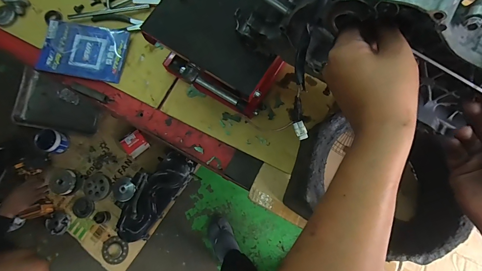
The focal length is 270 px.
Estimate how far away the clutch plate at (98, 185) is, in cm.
122.5
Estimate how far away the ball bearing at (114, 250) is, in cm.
118.6
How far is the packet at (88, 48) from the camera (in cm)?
63.1
